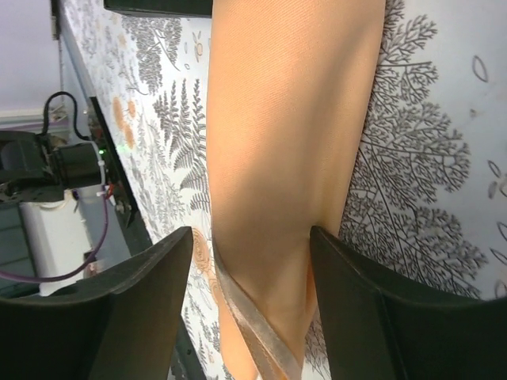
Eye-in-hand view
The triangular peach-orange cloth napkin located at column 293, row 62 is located 7.8 cm from the end effector's fingertips.
